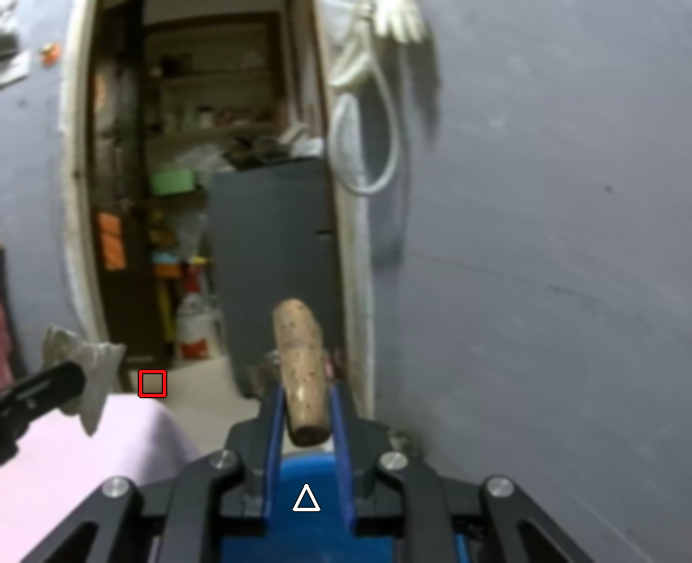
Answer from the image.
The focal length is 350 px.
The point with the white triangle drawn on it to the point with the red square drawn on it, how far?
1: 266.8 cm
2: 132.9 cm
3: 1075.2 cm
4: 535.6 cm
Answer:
2: 132.9 cm
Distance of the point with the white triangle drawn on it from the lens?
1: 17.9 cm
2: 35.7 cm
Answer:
2: 35.7 cm
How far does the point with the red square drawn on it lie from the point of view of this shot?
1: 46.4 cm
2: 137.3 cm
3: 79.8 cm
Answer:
2: 137.3 cm
